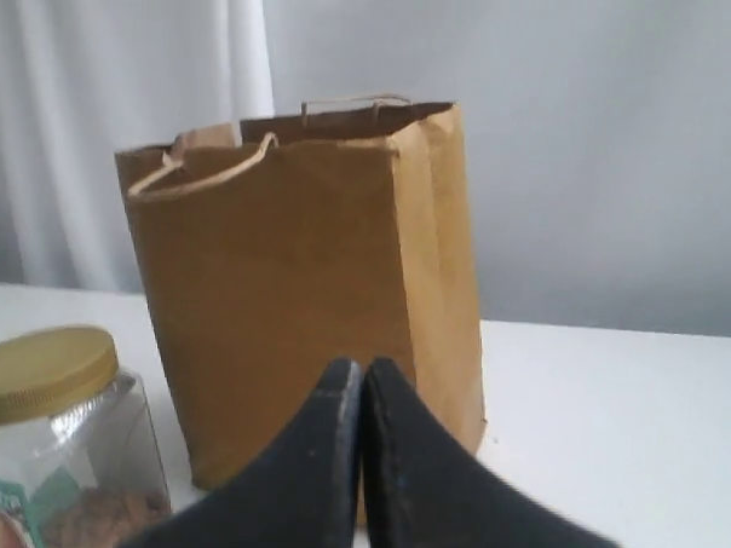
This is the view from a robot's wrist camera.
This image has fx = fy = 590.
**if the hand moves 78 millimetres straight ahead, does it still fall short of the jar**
yes

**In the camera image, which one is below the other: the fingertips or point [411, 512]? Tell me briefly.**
Point [411, 512] appears below the fingertips in the camera image.

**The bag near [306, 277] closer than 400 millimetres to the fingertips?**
yes

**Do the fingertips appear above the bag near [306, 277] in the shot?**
No.

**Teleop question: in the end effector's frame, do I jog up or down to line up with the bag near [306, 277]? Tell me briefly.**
Move down.

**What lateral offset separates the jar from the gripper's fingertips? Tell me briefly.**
169 millimetres left to line up with the jar.

